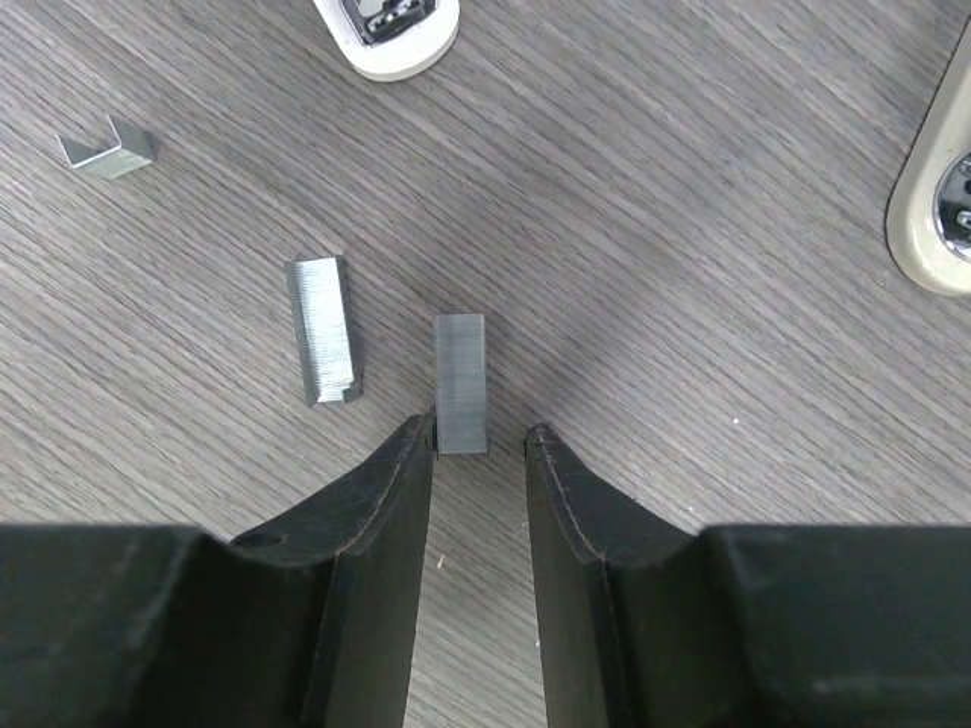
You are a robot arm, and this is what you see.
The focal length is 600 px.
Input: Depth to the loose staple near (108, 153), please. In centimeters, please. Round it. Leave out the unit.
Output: 13
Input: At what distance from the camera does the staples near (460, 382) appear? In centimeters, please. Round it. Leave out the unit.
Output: 15
